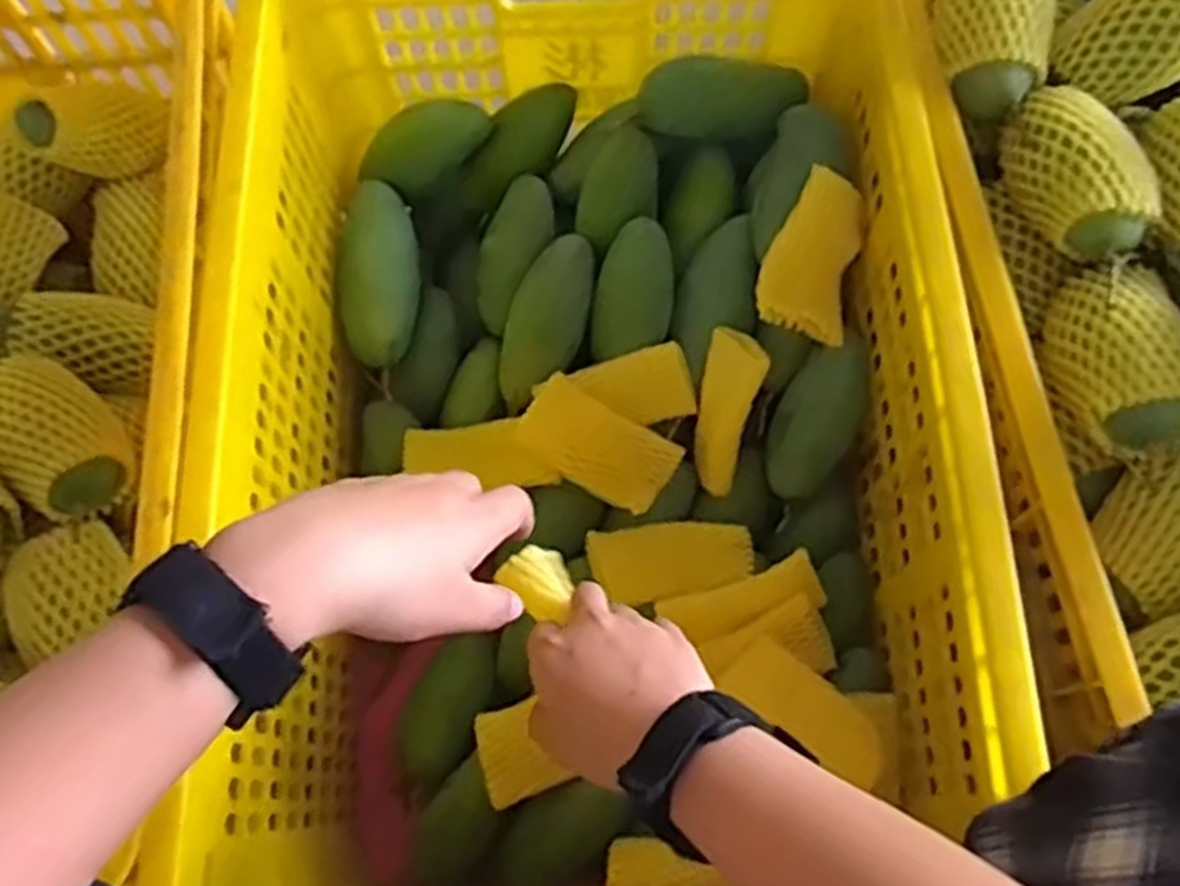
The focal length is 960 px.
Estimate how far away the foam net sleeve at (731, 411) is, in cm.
66.7
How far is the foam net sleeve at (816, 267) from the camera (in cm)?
63.4
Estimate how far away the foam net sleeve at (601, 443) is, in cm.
66.6
